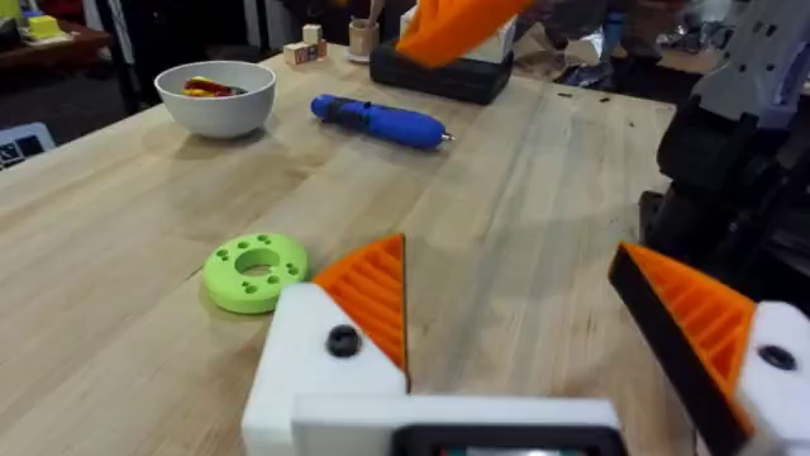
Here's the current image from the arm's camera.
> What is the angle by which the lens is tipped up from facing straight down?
About 54 deg.
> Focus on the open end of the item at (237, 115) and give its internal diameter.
About 14.1 centimetres.
